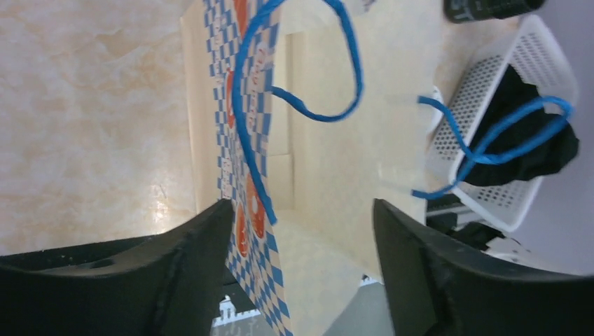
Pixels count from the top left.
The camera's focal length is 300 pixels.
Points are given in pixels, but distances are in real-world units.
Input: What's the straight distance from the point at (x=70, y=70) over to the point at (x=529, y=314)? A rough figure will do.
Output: In the real scene, the point at (x=70, y=70) and the point at (x=529, y=314) are separated by 17 inches, point to point.
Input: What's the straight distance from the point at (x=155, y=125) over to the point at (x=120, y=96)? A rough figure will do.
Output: In the real scene, the point at (x=155, y=125) and the point at (x=120, y=96) are separated by 2 inches, point to point.
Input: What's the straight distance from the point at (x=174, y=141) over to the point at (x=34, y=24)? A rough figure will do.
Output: In the real scene, the point at (x=174, y=141) and the point at (x=34, y=24) are separated by 7 inches, point to point.
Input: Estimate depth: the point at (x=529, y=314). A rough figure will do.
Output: The point at (x=529, y=314) is at a depth of 2 inches.
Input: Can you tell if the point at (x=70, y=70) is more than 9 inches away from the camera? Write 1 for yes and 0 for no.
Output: 1
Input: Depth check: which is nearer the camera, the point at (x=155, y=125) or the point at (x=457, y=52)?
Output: Checking the point at (x=155, y=125) against the point at (x=457, y=52), the one with less depth is the point at (x=155, y=125).
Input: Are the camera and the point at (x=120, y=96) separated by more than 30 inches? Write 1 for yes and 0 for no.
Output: 0
